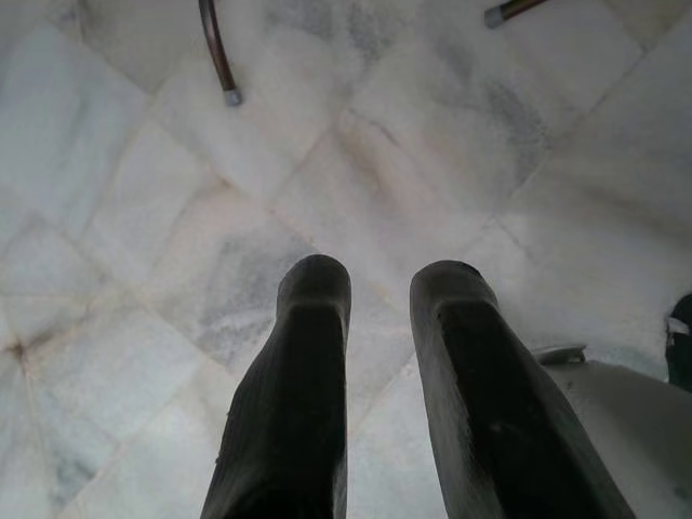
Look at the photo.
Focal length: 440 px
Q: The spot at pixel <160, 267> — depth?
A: ~70.2 centimeters.
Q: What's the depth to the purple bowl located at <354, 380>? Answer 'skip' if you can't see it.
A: skip
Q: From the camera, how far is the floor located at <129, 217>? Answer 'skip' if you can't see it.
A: ~71.0 centimeters.
